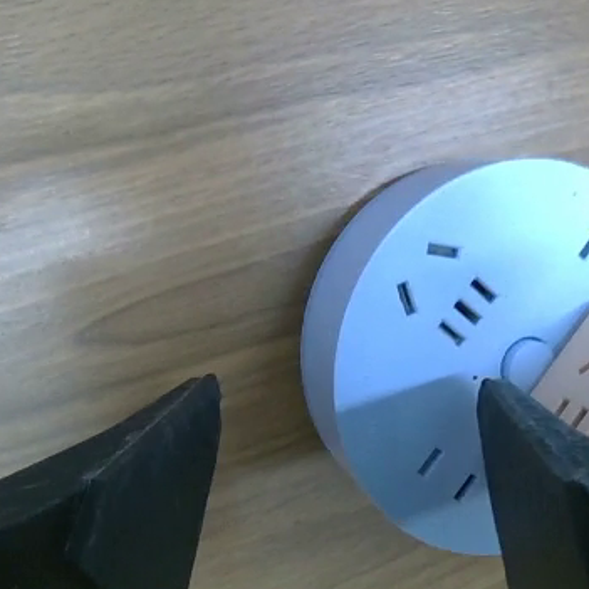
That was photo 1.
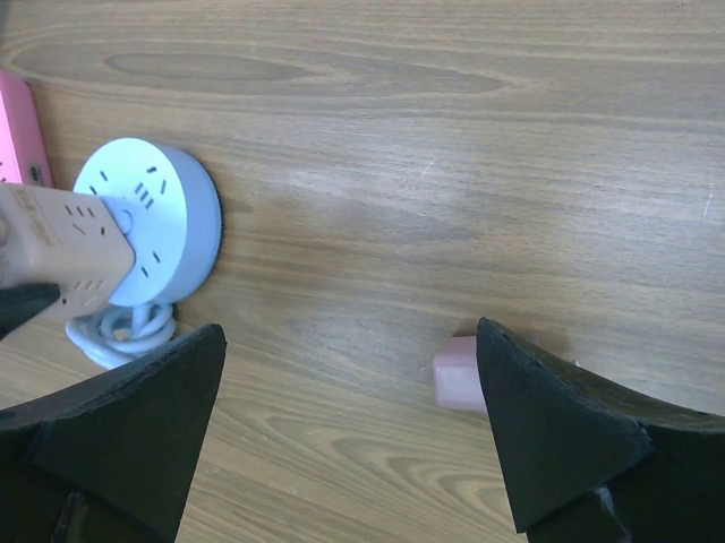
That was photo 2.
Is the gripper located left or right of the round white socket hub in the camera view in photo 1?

left

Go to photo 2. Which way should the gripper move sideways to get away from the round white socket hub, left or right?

right

